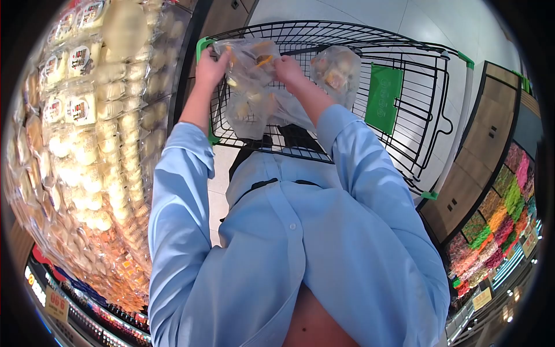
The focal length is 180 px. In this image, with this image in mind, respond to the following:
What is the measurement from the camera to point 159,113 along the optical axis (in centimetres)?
47.4

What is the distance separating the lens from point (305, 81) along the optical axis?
1.173 feet

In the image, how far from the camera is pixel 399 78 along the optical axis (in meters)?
0.444

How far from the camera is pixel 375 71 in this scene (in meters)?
0.534

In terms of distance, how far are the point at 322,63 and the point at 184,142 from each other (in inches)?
25.57

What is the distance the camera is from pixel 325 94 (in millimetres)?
351

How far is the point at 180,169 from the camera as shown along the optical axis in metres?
0.260

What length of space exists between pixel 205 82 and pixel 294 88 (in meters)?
0.207

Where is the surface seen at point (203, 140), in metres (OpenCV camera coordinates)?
(-0.134, -0.073, 0.306)

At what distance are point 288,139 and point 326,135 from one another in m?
0.898

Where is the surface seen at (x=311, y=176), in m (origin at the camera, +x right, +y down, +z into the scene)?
(0.082, -0.008, 0.405)

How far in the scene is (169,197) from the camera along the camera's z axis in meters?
0.230

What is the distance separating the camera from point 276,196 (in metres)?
0.289

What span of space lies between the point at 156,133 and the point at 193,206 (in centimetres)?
44.2

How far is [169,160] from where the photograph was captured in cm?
26.1

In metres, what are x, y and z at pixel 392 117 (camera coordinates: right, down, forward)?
(0.439, -0.235, 0.539)
